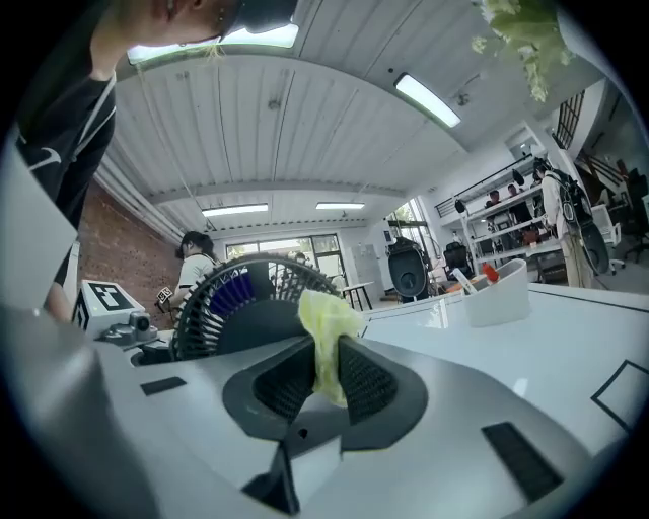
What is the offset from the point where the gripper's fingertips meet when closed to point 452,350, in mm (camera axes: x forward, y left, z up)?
(69, -198, -86)

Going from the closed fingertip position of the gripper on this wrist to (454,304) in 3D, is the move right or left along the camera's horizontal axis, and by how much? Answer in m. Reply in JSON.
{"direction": "right", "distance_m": 0.362}

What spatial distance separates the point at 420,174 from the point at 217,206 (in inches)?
181.03

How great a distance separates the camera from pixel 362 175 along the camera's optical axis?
2903 millimetres

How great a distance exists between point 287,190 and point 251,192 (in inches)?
25.04

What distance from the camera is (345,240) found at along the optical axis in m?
4.721

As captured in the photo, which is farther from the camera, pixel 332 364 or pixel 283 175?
pixel 283 175

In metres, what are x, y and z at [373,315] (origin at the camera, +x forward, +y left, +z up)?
(0.502, -0.155, -0.195)

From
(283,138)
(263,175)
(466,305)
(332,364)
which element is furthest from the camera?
(263,175)

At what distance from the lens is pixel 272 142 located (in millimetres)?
1738

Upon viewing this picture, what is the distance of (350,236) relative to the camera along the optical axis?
4.805m

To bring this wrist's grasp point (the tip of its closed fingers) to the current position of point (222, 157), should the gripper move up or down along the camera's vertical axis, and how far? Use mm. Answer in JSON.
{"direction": "up", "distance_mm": 1530}

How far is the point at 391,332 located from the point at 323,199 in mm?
3607

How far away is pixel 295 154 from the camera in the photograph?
206.8 cm

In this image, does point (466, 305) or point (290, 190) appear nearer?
point (466, 305)

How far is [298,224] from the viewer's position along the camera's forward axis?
14.793 feet

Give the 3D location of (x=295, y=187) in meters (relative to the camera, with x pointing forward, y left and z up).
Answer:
(2.663, 0.623, 1.364)

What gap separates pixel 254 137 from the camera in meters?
1.574

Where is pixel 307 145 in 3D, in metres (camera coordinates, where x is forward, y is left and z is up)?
(1.942, 0.314, 1.697)

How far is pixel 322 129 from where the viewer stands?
170.9 centimetres

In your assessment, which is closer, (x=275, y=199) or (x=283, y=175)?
(x=283, y=175)

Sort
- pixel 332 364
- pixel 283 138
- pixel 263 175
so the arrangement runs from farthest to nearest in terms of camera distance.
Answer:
pixel 263 175 → pixel 283 138 → pixel 332 364

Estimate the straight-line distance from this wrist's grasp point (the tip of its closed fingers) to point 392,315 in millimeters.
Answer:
415

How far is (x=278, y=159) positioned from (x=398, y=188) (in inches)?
117.38

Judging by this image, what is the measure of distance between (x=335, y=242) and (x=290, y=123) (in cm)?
359.1

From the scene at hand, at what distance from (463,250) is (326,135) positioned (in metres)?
3.321

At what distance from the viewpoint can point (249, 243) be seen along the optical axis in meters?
4.049
